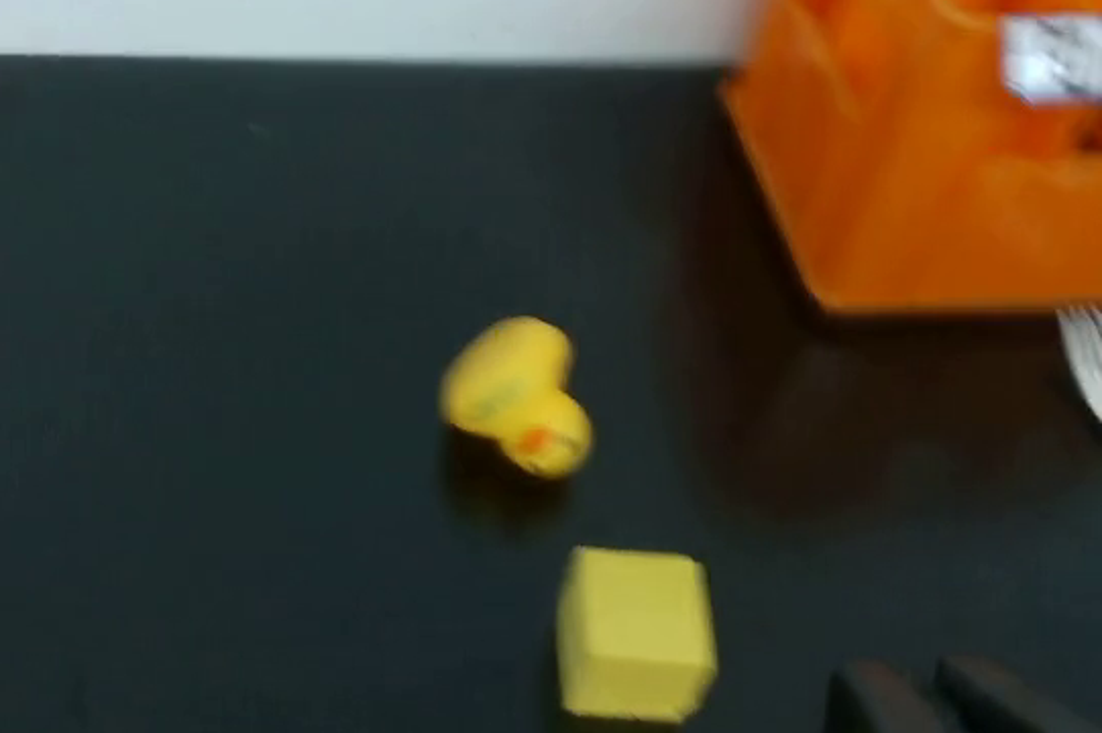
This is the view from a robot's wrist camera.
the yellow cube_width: 5.1 centimetres
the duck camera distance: 41.7 centimetres
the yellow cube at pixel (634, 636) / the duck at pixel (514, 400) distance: 9.6 centimetres
